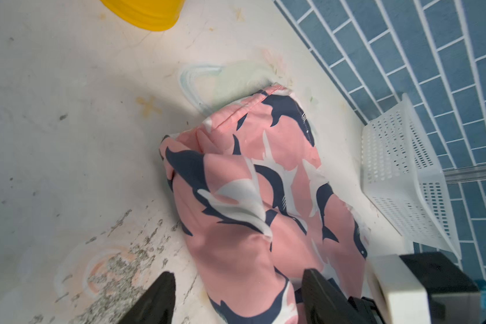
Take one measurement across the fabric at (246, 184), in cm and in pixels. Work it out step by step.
Physical span: about 19.4 cm
Edges: (213, 114), (302, 301)
Span in pixels = sqrt((302 - 213)^2 + (301 - 114)^2) = 207 px
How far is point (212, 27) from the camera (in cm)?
26.1
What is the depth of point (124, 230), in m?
0.154
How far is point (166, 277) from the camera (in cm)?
8.6
